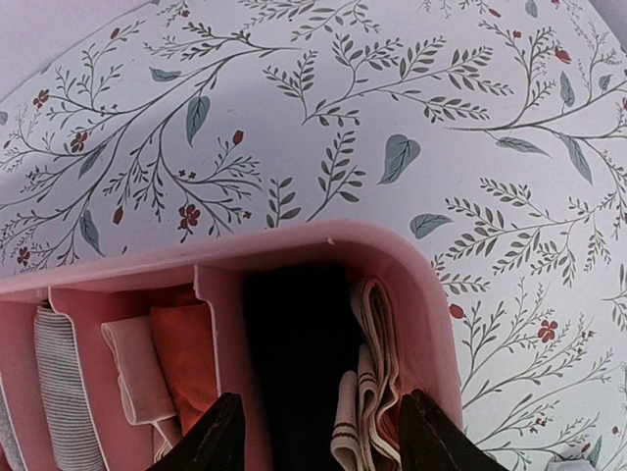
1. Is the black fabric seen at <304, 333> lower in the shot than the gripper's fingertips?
No.
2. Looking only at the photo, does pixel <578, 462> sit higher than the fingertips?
No.
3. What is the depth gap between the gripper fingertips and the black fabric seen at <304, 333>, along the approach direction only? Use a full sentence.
Only counting the approach direction, the black fabric seen at <304, 333> is forward of the fingertip plane by 2.9 cm.
